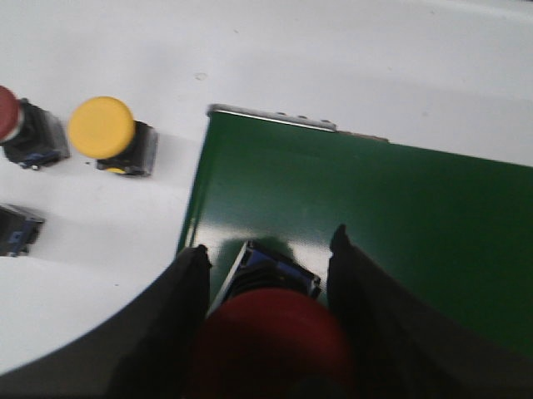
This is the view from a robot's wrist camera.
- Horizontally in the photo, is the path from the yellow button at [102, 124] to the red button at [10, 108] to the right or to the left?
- left
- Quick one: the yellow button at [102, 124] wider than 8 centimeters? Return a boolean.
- false
